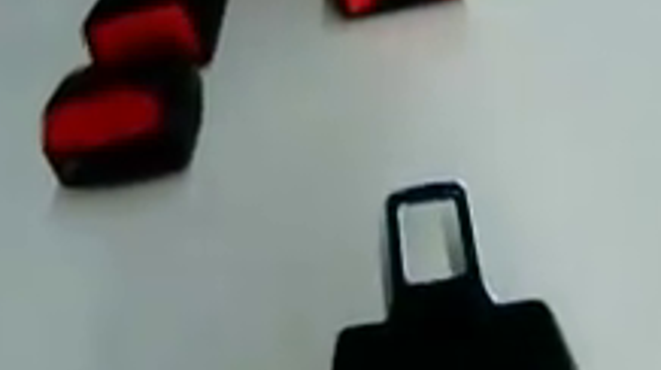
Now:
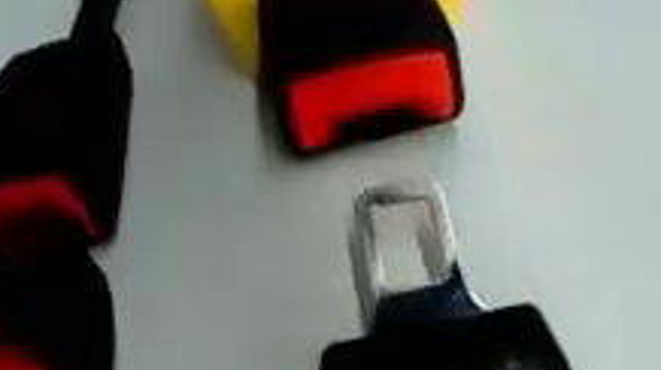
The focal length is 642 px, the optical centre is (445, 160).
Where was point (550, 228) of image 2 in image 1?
[526, 49]
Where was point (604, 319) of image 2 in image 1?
[560, 99]
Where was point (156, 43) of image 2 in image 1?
out of view
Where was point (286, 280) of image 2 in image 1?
[332, 80]
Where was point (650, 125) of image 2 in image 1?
out of view
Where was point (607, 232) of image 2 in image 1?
[570, 51]
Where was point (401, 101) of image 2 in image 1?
out of view
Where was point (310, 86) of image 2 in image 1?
out of view
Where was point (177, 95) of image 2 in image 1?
out of view
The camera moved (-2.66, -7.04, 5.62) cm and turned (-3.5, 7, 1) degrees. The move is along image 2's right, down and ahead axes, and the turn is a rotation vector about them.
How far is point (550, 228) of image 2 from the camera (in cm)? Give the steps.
In image 1: (526, 49)
Lens distortion: small
With the camera's turn undone = (526, 49) rotated by (3.5, -7, -1) degrees = (445, 8)
Shift in y = 8 - 228 = -220 px
Pixels from centre = 8 - 160 = -152 px
Depth = (focal length × move down - pixels from centre × move ahead) / shift = (642 × (-7.04) - (-152) × 5.62) / (-220) = (-4519.68 - (-854.24)) / (-220) = -3665.44 / (-220) = 16.7 cm
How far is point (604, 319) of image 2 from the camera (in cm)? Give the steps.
In image 1: (560, 99)
Lens distortion: too large to triangulate
Estimated depth ≈ 14.7 cm
